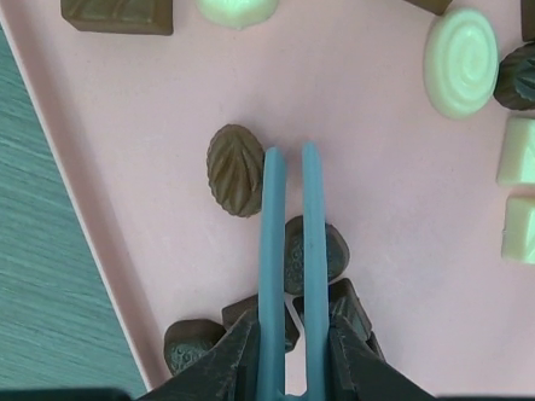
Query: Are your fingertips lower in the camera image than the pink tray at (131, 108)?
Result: yes
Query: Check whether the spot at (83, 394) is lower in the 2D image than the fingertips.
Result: yes
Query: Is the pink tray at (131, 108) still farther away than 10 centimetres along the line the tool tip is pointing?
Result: no
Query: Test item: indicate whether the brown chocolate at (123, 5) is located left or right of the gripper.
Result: left
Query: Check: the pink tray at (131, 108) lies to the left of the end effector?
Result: yes
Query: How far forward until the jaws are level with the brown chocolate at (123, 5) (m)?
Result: 0.086 metres
